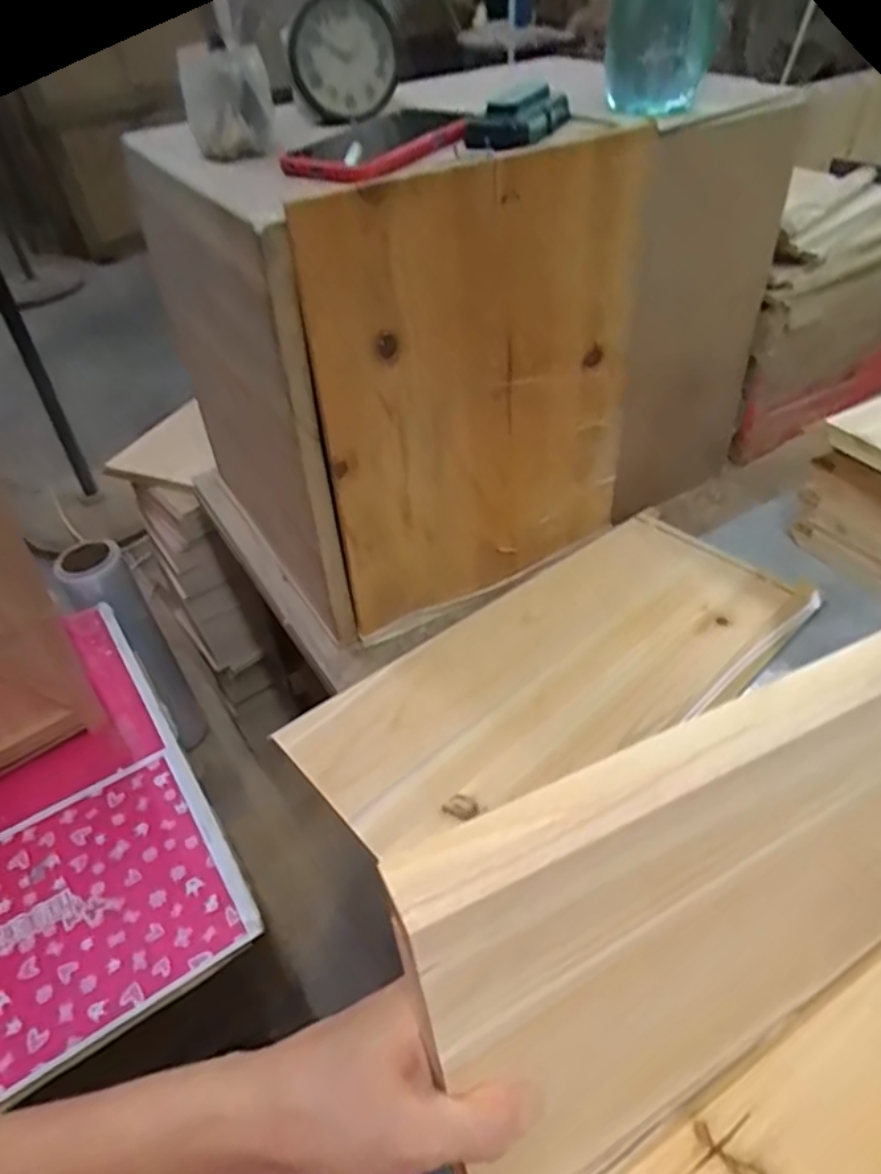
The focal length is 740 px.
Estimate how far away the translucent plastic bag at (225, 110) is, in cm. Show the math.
Edge pixels: (225, 47), (225, 162)
Real span ≈ 8.9 cm
Span in pixels = 162 - 47 = 115 px
Distance = focal length * real span / span in pixels = 740 * 8.9 / 115 = 57.3 cm
